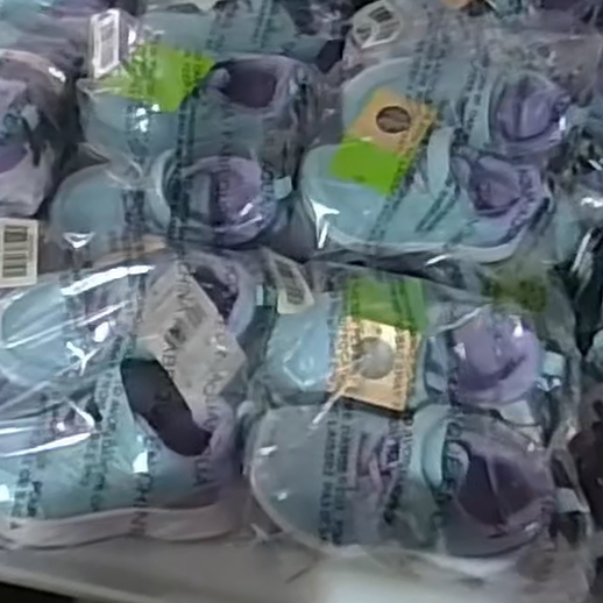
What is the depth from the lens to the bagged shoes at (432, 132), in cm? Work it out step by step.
Edge pixels: (311, 147), (572, 145)
Actual span across the line of sight ≈ 17.9 cm
Apparent span = √((572 − 311)² + (147 − 145)²) = 261 px
Focal length ≈ 870 px
Depth = focal length × actual span / apparent span = 870 × 17.9 / 261 = 59.7 cm
